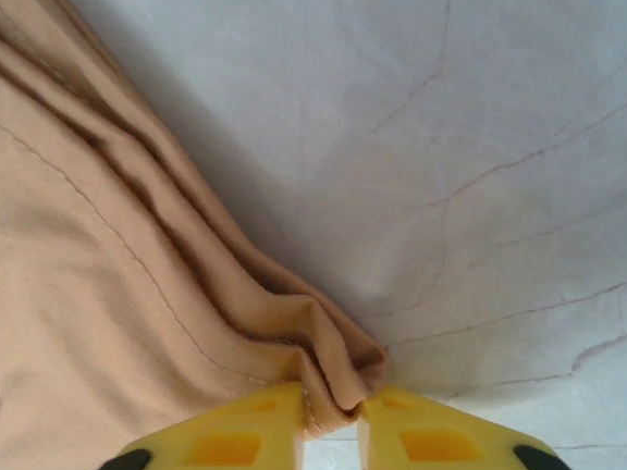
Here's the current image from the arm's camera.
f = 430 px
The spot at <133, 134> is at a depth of 8 centimeters.
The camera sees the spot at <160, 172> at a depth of 8 centimeters.
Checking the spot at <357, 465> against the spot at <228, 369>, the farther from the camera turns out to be the spot at <357, 465>.
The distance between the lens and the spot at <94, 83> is 8 centimeters.
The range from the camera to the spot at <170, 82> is 7 centimeters.
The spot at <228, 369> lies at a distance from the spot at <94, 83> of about 6 centimeters.
